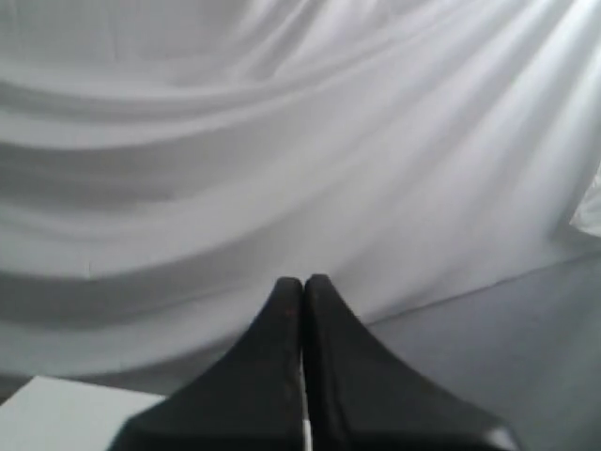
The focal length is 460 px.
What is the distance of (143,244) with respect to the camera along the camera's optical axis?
3.823 feet

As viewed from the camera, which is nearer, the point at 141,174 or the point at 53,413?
the point at 53,413

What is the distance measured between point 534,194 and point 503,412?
0.571 meters

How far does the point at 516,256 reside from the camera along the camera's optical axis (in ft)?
3.706

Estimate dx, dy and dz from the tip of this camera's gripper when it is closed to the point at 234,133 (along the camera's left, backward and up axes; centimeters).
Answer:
(15.3, -96.4, 19.7)

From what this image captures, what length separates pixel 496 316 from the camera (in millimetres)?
1173

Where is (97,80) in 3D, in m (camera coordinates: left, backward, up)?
(0.465, -1.073, 0.286)

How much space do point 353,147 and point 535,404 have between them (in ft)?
2.588

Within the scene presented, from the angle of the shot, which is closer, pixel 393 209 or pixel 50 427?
pixel 50 427

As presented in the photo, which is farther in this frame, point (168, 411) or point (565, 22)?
point (565, 22)

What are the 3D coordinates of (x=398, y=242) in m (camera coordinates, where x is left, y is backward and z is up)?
(-0.245, -1.137, -0.095)

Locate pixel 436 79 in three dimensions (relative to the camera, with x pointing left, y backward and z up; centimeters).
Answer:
(-30.7, -103.9, 28.0)

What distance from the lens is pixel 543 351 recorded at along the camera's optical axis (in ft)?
3.843

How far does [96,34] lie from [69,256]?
1.790 feet

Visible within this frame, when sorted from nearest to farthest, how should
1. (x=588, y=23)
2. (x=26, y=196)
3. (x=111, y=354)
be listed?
(x=588, y=23)
(x=26, y=196)
(x=111, y=354)

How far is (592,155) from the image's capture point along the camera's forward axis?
3.461ft

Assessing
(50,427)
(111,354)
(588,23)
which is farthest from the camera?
(111,354)

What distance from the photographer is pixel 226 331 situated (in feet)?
4.017

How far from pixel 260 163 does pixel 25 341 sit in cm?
79.3

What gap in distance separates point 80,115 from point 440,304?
0.991 metres

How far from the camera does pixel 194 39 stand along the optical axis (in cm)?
104.2

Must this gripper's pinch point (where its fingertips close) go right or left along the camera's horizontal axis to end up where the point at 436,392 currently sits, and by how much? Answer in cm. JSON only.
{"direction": "right", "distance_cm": 1.8}

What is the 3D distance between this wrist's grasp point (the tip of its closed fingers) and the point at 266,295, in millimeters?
1098

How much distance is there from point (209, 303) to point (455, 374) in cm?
66.8

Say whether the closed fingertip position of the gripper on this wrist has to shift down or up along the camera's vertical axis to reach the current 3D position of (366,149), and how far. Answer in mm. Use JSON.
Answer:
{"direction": "up", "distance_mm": 160}

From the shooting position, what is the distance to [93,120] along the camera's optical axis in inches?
42.95

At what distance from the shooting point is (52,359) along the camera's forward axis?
1247 millimetres
